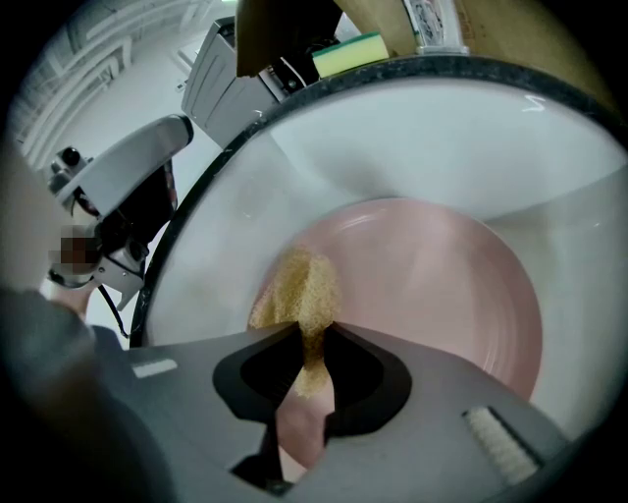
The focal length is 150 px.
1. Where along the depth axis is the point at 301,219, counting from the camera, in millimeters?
199 mm.
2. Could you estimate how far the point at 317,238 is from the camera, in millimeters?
168 mm.
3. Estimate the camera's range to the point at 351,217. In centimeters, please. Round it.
17 cm.
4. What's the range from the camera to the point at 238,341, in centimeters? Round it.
7 cm.
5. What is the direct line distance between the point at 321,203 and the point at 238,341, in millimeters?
183 mm.
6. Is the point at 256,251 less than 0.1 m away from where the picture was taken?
No.
